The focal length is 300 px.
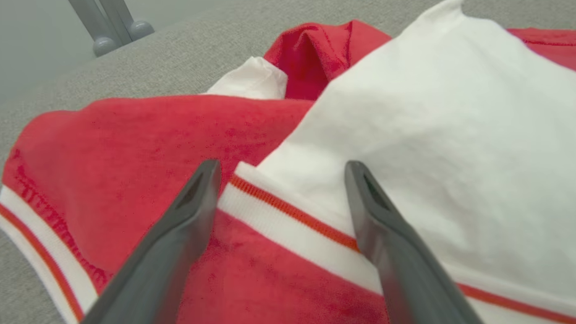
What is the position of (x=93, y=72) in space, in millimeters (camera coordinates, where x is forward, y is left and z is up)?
(232, 158, 72)

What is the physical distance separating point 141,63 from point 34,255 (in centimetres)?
16.2

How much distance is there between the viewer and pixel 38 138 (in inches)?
4.80

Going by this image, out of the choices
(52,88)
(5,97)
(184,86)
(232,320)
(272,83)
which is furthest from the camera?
(5,97)

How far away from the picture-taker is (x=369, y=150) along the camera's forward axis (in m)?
0.11

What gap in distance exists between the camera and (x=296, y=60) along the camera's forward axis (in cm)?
15.3

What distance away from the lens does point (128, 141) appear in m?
0.12

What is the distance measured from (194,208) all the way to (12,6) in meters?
0.52

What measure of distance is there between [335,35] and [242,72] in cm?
5.2

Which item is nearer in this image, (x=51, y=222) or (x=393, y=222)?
(x=393, y=222)

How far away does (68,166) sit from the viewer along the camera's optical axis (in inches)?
4.54

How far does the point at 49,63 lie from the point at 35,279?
0.47 metres

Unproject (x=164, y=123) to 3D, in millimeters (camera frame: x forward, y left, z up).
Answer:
(115, 48, 15)

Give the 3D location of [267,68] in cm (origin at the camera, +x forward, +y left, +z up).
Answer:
(14.6, 1.0, 4.6)

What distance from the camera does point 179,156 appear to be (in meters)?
0.11

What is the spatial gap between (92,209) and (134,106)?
0.04 metres

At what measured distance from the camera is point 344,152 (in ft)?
0.35

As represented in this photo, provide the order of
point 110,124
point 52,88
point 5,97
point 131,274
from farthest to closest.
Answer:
point 5,97 > point 52,88 > point 110,124 > point 131,274

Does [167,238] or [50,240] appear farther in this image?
[50,240]

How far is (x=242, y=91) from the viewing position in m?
0.14

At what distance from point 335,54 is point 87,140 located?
0.380 ft

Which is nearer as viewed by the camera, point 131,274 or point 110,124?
point 131,274

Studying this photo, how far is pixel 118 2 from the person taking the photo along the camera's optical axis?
465 mm
